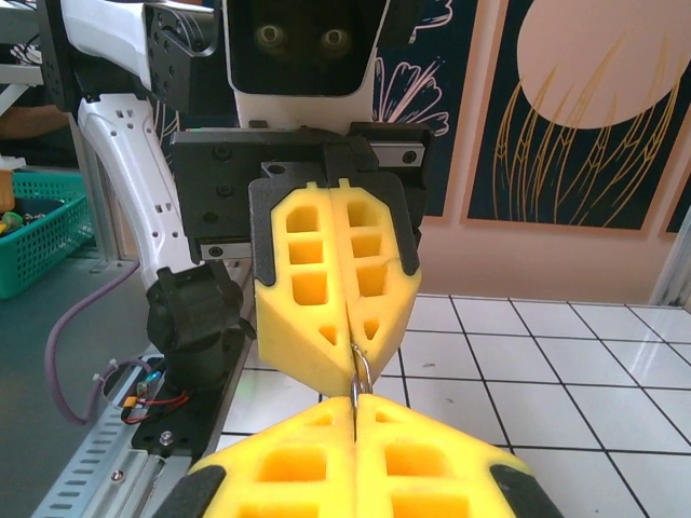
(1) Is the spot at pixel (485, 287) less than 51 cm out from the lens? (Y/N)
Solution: N
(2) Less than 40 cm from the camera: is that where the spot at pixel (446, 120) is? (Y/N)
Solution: N
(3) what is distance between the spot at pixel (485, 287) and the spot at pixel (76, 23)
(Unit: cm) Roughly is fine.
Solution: 69 cm
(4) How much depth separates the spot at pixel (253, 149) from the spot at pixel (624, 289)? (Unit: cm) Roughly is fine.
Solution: 64 cm
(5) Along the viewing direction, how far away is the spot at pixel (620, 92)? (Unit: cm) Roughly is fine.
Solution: 64 cm
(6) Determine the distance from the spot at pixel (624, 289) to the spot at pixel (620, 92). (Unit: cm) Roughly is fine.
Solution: 36 cm
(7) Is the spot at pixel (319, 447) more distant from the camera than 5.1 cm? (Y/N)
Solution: Y
